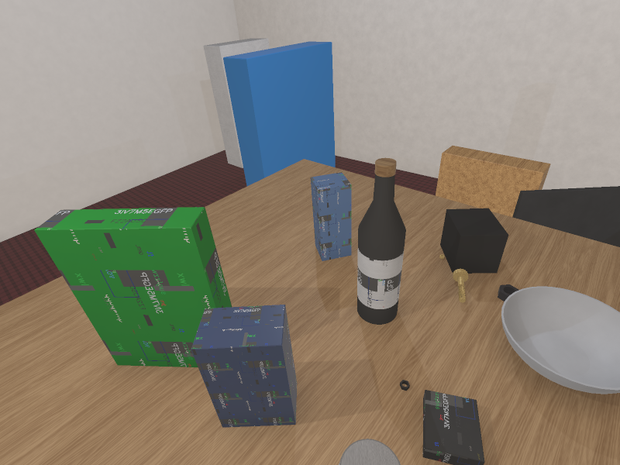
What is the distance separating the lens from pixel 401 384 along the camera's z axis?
524mm

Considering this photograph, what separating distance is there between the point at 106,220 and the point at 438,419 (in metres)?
0.509

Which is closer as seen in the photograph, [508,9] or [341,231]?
[341,231]

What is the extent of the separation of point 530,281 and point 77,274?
800mm

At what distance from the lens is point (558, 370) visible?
1.734ft

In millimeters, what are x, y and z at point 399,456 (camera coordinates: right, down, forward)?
(117, 292, 449)

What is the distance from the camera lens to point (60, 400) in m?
0.548

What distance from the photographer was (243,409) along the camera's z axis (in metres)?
0.468

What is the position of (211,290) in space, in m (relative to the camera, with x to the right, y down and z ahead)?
(-0.137, 0.081, 0.480)

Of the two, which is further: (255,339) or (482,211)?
(482,211)

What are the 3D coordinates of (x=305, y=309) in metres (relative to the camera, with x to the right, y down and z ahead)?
(-0.008, 0.151, 0.674)

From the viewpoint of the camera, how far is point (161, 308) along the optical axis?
50.4cm

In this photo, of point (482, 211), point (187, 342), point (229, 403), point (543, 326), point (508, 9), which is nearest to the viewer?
point (229, 403)

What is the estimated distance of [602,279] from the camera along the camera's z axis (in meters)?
0.688

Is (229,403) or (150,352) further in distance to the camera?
(150,352)

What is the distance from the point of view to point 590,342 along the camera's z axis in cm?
56.0

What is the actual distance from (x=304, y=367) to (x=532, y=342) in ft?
1.253

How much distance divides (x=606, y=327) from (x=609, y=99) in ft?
7.463

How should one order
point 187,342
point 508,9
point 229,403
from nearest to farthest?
1. point 229,403
2. point 187,342
3. point 508,9

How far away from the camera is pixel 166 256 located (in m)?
0.446

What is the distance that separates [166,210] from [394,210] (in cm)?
32.6

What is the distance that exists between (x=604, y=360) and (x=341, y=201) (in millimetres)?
506

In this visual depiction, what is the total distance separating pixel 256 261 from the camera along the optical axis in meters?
0.810
